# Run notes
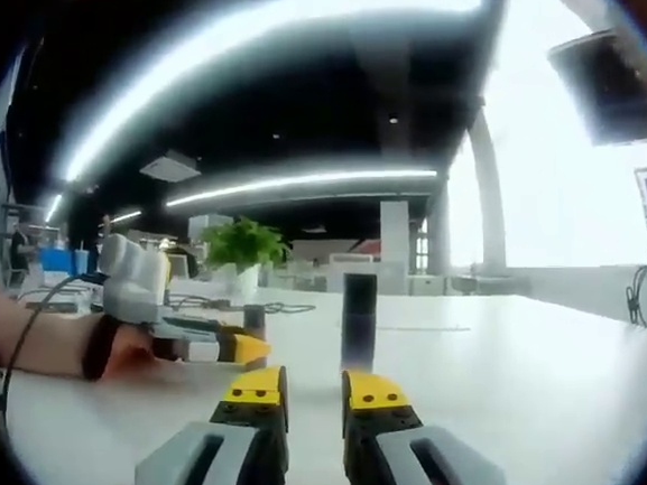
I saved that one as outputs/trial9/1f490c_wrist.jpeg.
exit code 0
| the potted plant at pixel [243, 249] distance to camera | 84 centimetres |
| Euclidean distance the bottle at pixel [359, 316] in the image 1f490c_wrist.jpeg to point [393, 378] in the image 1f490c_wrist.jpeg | 11 centimetres |
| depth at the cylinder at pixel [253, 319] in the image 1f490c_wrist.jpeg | 25 centimetres |
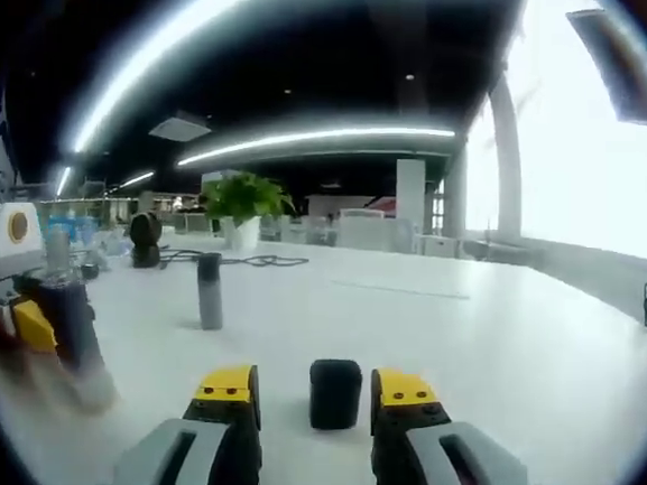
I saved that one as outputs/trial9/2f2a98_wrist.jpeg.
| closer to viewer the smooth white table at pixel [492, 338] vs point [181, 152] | The smooth white table at pixel [492, 338] |
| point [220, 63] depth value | 188 centimetres |
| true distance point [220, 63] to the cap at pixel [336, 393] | 294 centimetres |
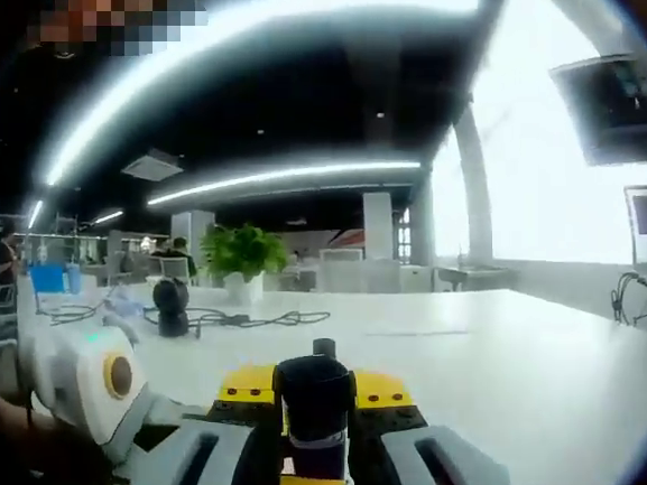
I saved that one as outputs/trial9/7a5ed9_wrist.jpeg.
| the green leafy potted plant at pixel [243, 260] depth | 83 centimetres |
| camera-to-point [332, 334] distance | 54 centimetres |
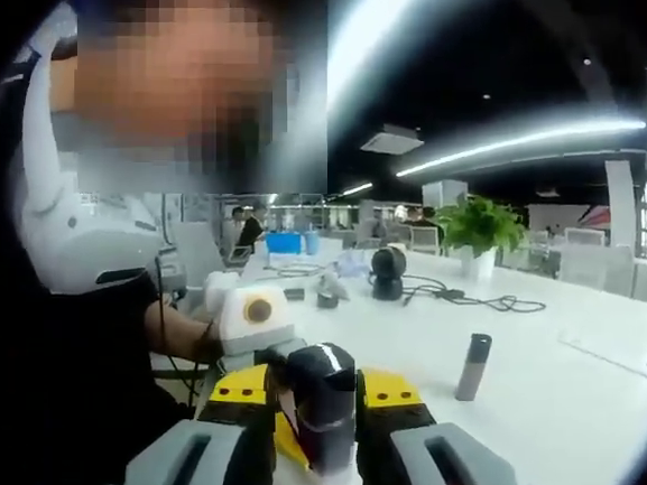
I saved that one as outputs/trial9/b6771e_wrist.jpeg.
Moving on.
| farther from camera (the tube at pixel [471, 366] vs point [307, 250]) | Point [307, 250] |
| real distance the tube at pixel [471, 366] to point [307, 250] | 134 centimetres |
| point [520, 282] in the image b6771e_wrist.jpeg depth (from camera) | 66 centimetres |
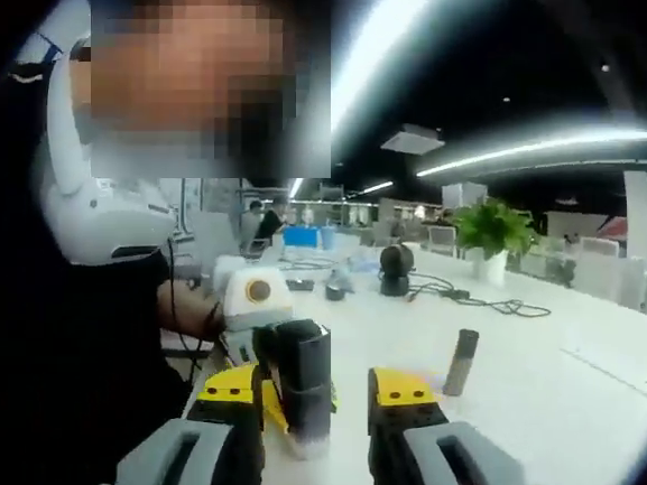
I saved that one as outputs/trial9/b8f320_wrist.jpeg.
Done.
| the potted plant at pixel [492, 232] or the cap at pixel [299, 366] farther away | The potted plant |
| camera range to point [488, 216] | 67 centimetres |
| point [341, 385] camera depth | 24 centimetres |
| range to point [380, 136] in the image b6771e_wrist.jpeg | 350 centimetres |
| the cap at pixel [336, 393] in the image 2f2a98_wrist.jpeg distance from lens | 11 centimetres |
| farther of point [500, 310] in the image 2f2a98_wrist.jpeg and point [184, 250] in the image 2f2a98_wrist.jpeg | Point [184, 250] in the image 2f2a98_wrist.jpeg |
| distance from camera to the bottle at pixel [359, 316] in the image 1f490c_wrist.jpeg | 20 centimetres |
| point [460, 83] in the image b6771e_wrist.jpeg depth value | 197 centimetres |
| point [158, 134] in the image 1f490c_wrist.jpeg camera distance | 247 centimetres |
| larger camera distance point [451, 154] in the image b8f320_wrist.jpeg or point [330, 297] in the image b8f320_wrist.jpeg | Point [451, 154] in the image b8f320_wrist.jpeg |
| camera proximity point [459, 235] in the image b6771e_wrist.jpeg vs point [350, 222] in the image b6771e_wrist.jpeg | Point [459, 235] in the image b6771e_wrist.jpeg |
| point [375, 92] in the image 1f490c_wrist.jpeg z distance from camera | 217 centimetres |
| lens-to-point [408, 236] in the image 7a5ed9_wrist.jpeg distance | 507 centimetres |
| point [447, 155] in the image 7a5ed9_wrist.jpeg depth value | 304 centimetres |
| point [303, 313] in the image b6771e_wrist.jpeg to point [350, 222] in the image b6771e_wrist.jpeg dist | 517 centimetres |
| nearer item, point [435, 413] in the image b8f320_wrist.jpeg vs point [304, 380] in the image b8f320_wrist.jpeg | Point [435, 413] in the image b8f320_wrist.jpeg |
